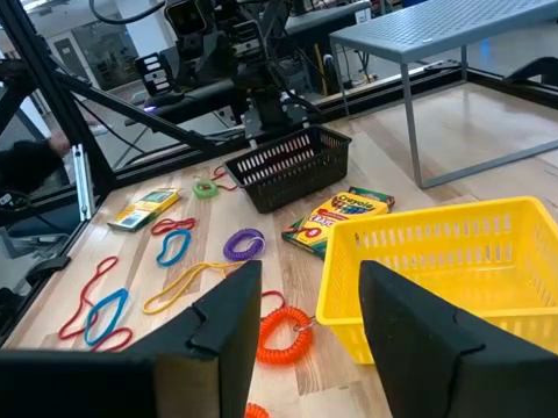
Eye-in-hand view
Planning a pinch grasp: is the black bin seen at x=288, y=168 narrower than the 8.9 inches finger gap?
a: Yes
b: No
a: Yes
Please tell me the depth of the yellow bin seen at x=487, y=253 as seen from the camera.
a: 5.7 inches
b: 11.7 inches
b: 11.7 inches
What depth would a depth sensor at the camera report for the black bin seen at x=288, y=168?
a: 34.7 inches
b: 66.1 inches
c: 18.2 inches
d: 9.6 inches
c: 18.2 inches
